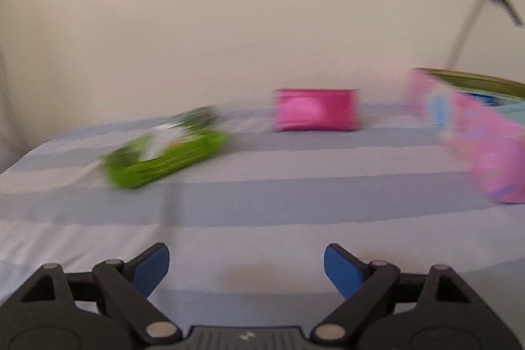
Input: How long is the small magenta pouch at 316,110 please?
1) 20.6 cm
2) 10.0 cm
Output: 2
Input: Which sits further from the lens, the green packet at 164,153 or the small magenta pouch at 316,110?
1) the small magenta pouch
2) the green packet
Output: 1
